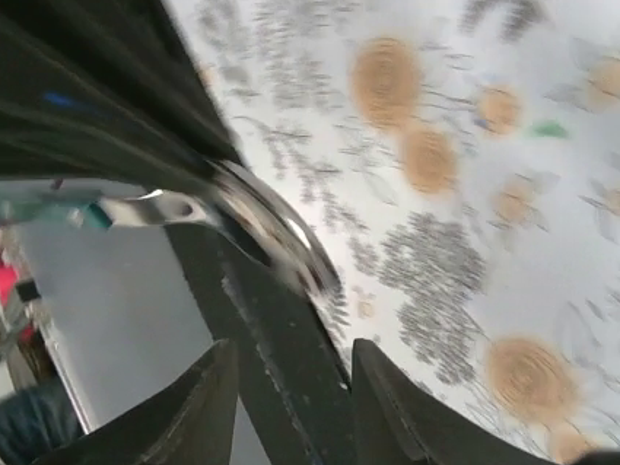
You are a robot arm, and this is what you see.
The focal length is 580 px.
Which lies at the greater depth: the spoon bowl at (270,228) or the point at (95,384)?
the point at (95,384)
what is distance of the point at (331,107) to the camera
292 mm
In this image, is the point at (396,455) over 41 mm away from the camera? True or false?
true
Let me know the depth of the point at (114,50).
112 mm
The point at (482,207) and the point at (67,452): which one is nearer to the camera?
the point at (67,452)
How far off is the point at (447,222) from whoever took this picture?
259 mm
